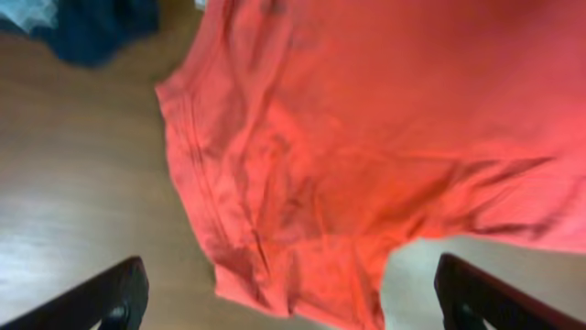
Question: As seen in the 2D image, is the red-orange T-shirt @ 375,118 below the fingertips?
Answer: No

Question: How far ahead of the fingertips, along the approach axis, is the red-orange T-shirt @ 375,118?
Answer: 227 millimetres

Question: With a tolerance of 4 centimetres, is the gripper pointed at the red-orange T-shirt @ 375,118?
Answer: No

